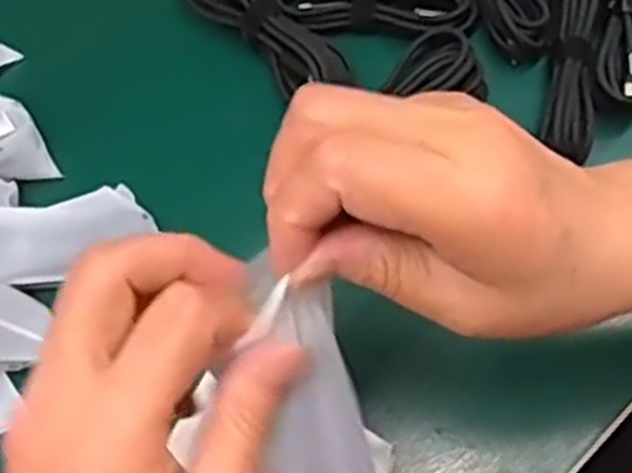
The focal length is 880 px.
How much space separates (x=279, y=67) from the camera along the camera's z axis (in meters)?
0.453

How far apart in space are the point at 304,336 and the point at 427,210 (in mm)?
65

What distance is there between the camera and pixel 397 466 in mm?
391

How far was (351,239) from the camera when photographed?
25.1 cm

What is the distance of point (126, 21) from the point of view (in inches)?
21.46

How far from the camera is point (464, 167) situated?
23.3 centimetres

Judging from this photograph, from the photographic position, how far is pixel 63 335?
0.241 metres

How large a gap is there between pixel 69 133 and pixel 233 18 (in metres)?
0.145

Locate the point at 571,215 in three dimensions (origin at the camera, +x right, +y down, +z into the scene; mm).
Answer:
(73, -6, 251)

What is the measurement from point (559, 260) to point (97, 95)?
374 mm

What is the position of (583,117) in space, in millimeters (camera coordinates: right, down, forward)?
(126, -56, 410)

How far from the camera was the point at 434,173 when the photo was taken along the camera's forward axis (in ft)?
0.754

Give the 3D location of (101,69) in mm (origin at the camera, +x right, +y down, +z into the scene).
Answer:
(-133, -104, 546)

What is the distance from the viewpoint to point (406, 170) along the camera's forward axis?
229 millimetres

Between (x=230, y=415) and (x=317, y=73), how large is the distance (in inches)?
9.24

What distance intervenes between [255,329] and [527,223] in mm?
82

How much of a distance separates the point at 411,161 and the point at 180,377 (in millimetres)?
83

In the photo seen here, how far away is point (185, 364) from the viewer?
23.3 centimetres
